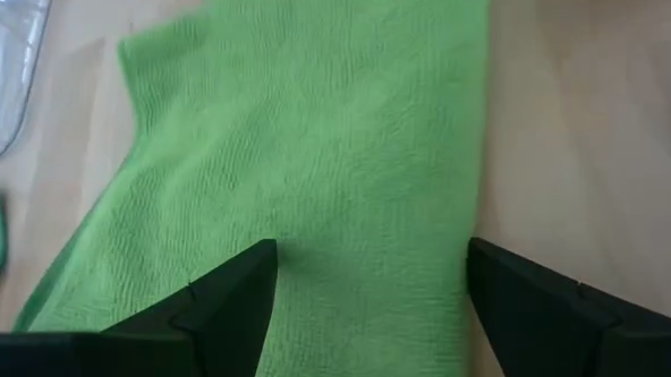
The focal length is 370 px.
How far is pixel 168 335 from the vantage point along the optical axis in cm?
5.5

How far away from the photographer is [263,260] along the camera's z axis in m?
0.091

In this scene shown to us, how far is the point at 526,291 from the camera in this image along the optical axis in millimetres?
76

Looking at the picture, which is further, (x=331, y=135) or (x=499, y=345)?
(x=331, y=135)

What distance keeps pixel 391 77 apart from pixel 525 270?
8.0cm

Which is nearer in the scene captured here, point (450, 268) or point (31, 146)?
point (450, 268)

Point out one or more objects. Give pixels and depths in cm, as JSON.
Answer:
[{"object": "cloth", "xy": [314, 156], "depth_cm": 13.4}]

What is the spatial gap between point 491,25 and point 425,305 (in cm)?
9.7

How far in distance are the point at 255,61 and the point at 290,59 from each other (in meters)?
0.018

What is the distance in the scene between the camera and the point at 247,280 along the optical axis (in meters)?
0.081

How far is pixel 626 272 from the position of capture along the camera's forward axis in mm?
94

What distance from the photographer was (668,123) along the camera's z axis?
0.098 meters

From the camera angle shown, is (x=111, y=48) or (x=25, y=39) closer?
(x=111, y=48)

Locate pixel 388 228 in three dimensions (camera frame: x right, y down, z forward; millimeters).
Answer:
(17, 13, 117)

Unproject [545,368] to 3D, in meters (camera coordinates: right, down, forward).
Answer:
(0.041, 0.035, 0.071)

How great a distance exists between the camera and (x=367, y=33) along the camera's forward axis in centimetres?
14.2

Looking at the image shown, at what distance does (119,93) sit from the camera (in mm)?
207

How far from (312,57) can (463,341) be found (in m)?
0.117
